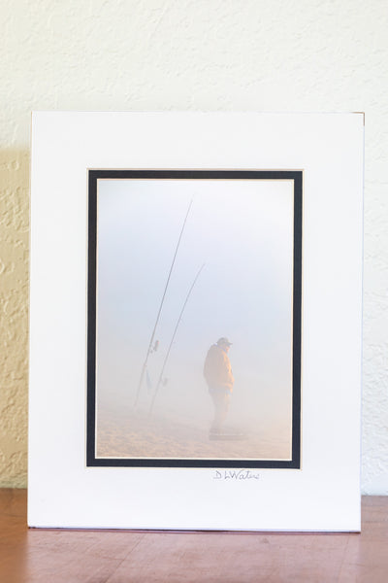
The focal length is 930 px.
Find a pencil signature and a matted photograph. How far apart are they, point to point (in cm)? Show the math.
Pencil signature: at (236, 474), depth ≈ 55.8 cm
Matted photograph: at (195, 318), depth ≈ 56.7 cm
Offset in the image plane ≈ 9.7 cm
Depth offset = 56.7 - 55.8 = 0.9 cm
Straight-line distance = √(offset in the image plane² + depth offset²) = √(9.7² + 0.9²) = 9.7 cm
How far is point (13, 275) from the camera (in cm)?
64.7
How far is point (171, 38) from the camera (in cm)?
63.9
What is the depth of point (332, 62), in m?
0.64
